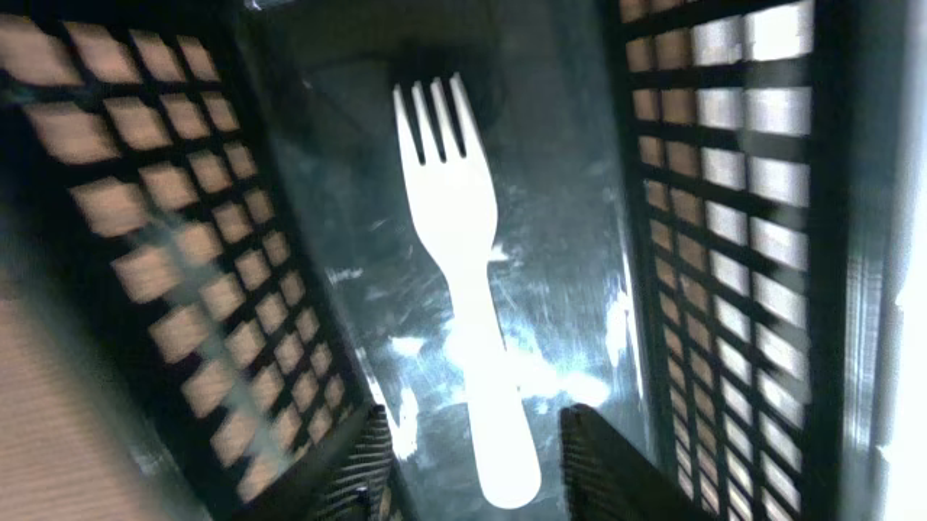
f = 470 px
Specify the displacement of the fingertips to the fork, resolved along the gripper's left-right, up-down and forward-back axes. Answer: left 0.2 inches; up 1.3 inches; forward 2.1 inches
